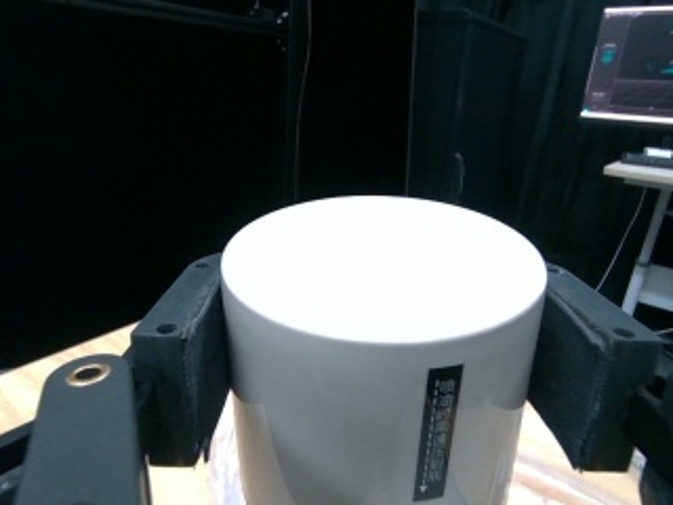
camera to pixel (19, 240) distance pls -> ~105.0 cm.
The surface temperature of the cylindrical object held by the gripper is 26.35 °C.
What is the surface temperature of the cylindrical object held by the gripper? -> Its surface temperature is 26.35 °C.
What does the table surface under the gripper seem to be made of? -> It seems to be made of light-coloured wood or a wood-look material.
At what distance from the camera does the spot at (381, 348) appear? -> ~6.3 cm.
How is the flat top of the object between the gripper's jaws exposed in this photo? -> It is overexposed, appearing as a nearly featureless bright white area.
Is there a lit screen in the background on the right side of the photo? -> Yes, part of a lit screen is visible at the upper right.
